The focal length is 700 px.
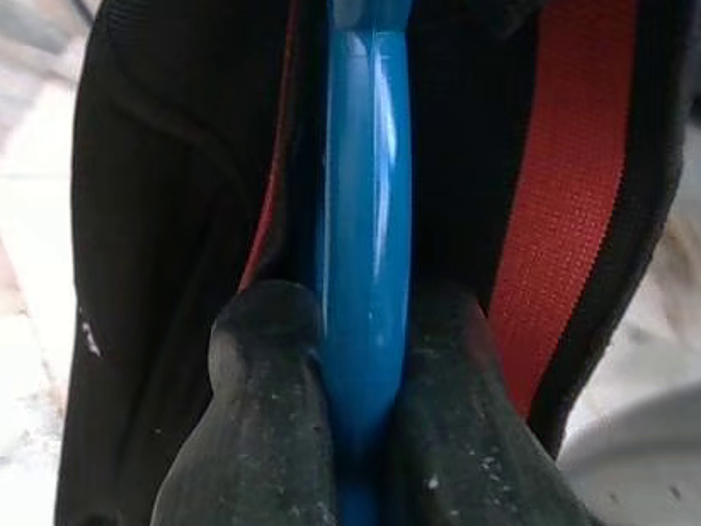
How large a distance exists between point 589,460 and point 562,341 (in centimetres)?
35.7

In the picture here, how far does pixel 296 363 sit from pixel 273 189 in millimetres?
54

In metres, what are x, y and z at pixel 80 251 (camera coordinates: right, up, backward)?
(-0.066, 0.003, -0.162)

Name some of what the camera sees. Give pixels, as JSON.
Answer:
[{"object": "blue hanger bar", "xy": [363, 222]}]

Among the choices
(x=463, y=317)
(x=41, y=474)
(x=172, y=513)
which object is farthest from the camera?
(x=41, y=474)

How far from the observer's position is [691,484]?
1.186ft

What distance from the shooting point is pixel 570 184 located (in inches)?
3.58

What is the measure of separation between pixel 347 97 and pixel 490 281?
4.0cm

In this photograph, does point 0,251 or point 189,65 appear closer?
point 189,65

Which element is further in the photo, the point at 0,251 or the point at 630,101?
the point at 0,251

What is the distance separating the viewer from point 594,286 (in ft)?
0.31

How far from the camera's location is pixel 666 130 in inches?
3.30

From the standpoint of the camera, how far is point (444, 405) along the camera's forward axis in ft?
0.22

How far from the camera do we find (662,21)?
0.08 meters

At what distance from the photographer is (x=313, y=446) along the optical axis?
0.198 ft

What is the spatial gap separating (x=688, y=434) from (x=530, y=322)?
31.5 cm

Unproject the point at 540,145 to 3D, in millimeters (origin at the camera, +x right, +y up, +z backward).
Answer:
(24, 15, -90)

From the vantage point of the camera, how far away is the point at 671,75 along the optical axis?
80 mm
